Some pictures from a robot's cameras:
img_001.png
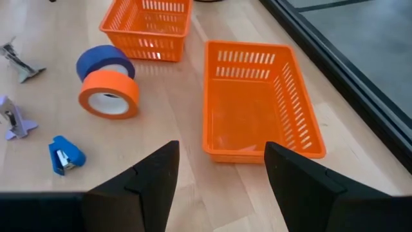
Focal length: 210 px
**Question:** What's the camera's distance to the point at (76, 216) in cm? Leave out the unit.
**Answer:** 3.5

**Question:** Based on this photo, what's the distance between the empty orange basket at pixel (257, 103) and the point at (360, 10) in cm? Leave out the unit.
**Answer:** 250.2

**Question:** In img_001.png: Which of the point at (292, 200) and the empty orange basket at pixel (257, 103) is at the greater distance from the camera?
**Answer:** empty orange basket at pixel (257, 103)

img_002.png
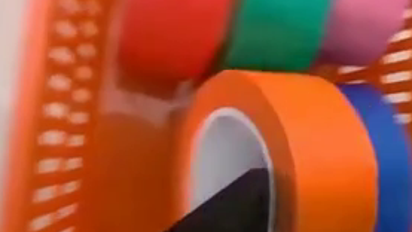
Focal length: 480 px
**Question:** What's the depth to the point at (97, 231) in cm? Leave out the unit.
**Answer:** 17.1

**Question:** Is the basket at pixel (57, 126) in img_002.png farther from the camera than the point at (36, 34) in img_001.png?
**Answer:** no

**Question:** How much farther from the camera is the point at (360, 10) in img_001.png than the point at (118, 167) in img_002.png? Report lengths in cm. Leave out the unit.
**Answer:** 187.1

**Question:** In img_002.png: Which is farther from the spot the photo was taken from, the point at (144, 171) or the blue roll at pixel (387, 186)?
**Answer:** point at (144, 171)

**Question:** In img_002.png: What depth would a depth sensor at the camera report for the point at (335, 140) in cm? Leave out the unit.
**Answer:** 11.0

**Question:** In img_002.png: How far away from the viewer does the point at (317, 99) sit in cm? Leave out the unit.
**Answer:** 11.7

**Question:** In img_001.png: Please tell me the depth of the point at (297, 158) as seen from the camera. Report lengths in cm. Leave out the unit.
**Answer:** 8.3

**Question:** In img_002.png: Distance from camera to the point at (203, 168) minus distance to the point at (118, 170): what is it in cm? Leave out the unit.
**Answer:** -3.5

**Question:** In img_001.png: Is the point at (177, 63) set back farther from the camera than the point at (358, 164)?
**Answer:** yes

